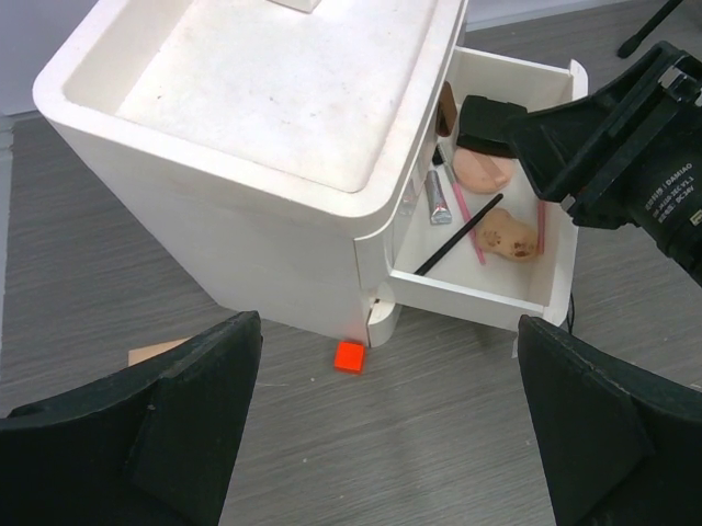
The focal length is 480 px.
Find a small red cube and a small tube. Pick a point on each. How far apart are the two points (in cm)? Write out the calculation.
Small red cube: pixel (349, 358), depth: about 44.2 cm
Small tube: pixel (439, 210), depth: about 43.2 cm
Gap in the image plane: about 16.0 cm
Depth gap = 44.2 - 43.2 = 1.0 cm
Total distance = sqrt(gap in the image plane^2 + depth gap^2) = sqrt(16.0^2 + 1.0^2) = 16.0 cm
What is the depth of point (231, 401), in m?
0.12
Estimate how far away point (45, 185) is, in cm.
54.7
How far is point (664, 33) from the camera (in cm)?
66.7
